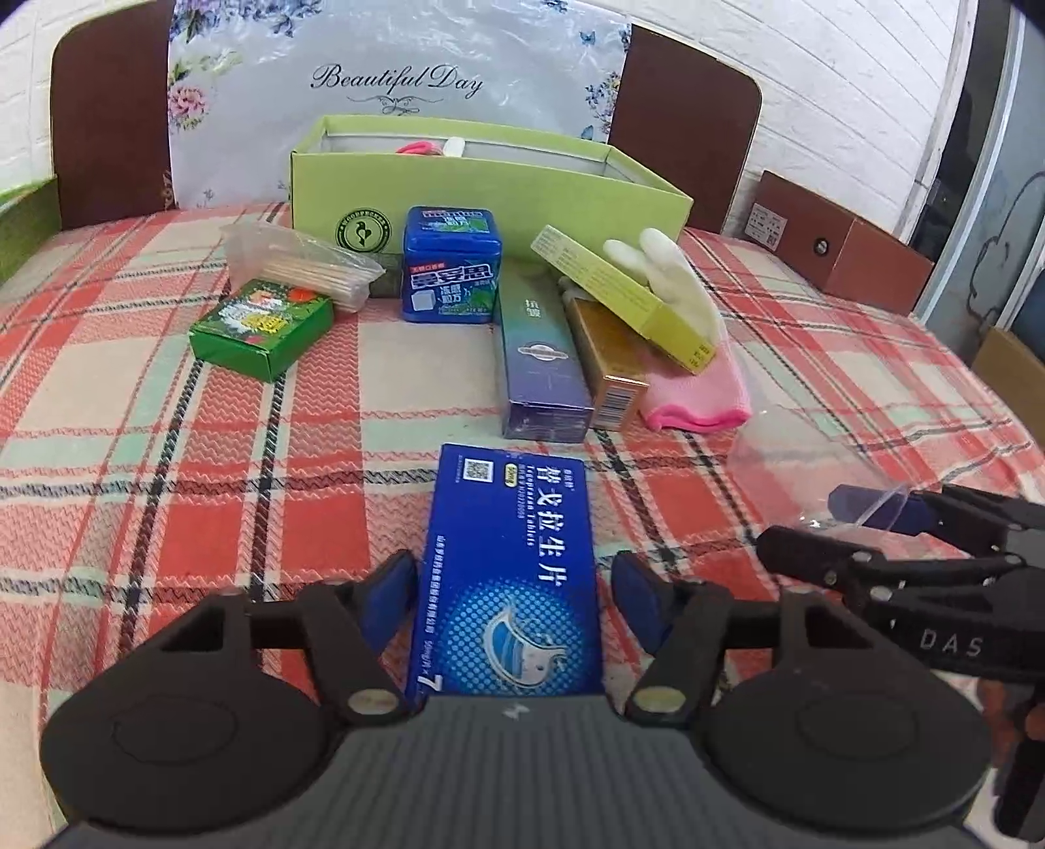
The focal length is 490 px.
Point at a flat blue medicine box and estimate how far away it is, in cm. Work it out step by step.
Position in the image: (515, 556)
Edge pixels: (420, 572), (596, 567)
Size in pixels = sqrt((596 - 420)^2 + (572 - 567)^2) = 176 px
Physical size ≈ 5.2 cm
Distance from the camera = focal length * physical size / size in pixels = 490 * 5.2 / 176 = 14.5 cm
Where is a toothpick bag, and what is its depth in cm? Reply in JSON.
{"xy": [313, 262], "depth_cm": 23.5}
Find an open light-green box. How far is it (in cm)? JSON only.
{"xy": [490, 189], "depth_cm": 27.3}
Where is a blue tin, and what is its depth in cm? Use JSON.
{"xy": [450, 262], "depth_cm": 24.9}
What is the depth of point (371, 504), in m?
0.17
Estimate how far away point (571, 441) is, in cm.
21.9
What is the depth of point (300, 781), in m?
0.04
